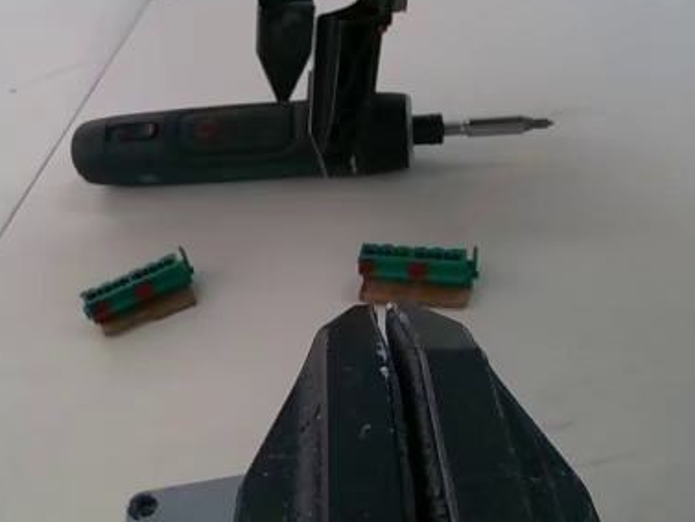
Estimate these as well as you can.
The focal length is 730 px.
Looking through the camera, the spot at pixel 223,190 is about 35.5 cm away.
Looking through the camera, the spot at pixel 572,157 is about 34.1 cm away.
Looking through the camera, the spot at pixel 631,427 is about 23.6 cm away.
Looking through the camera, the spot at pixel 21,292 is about 31.7 cm away.
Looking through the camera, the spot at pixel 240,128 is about 33.7 cm away.
